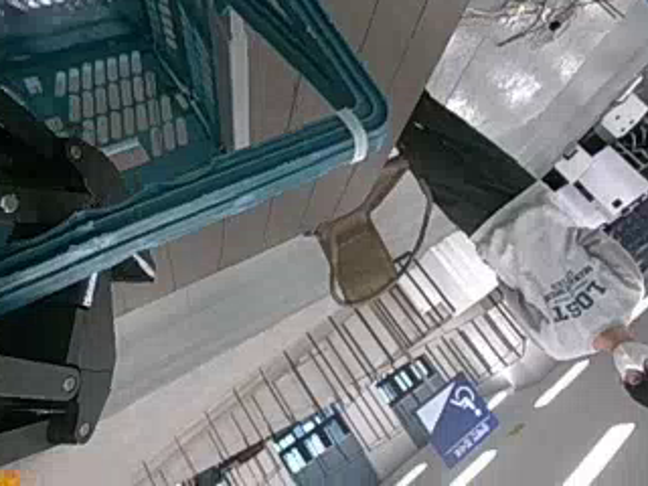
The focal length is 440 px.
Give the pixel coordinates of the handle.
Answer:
(252,179)

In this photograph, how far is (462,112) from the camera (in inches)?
110.66

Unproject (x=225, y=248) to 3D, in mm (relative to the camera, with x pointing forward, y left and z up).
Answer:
(742, 163, -9)

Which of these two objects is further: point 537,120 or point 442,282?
point 442,282

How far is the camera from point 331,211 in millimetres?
873

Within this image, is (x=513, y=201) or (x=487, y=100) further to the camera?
(x=487, y=100)

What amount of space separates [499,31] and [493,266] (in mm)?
1343

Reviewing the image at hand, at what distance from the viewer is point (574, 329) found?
1.716 meters

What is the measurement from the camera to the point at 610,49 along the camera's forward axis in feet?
11.866

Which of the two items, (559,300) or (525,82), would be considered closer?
(559,300)

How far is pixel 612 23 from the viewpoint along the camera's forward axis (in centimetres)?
320.1

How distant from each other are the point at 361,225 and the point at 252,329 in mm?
1954

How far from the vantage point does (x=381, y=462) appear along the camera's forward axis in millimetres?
6514

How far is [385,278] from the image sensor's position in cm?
204.5

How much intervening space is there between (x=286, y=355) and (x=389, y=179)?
9.962 ft

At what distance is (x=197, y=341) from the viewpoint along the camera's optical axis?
10.711 feet

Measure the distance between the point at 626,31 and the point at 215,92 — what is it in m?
4.460

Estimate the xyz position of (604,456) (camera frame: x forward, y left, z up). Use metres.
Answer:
(3.489, -2.309, -1.765)
